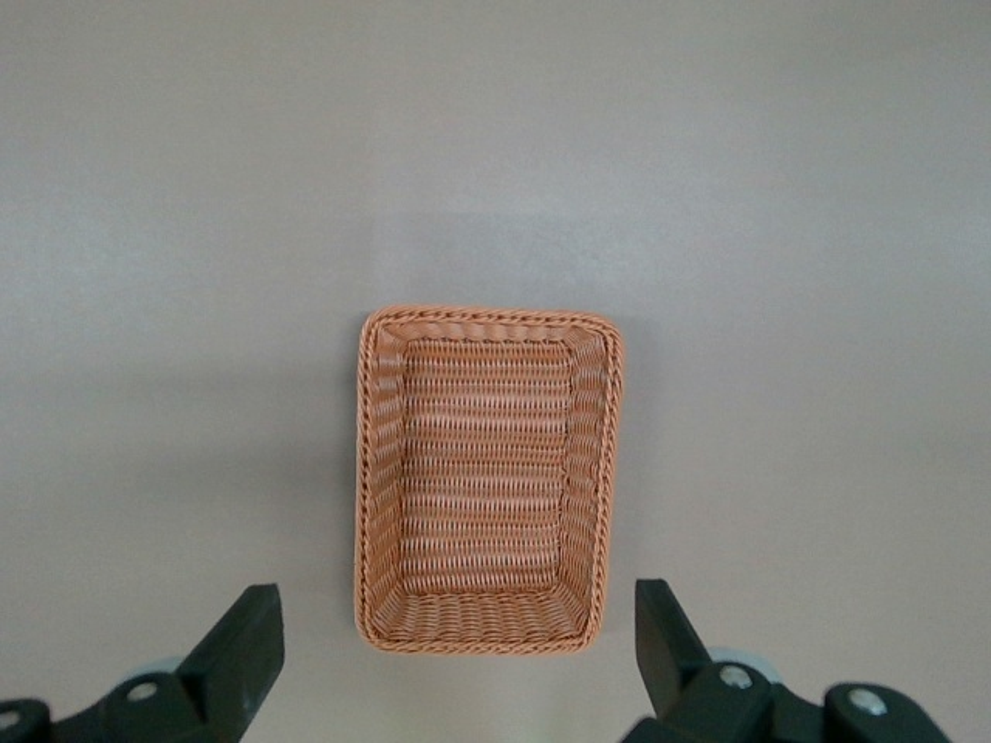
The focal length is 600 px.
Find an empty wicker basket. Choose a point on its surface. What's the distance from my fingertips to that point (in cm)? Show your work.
Where the fingertips would meet: pixel (459, 592), depth ≈ 16.4 cm
Empty wicker basket: pixel (490, 480), depth ≈ 62.8 cm
Ahead = object depth - fingertip depth = 62.8 - 16.4 = 46.4 cm
Right of the fingertips ≈ 0.1 cm
Down from the fingertips ≈ 5.2 cm
Distance = √(ahead² + right² + down²) = √(46.4² + 0.1² + 5.2²) = 46.7 cm
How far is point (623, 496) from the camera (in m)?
0.64
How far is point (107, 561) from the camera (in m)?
0.62
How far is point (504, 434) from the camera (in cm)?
62.2
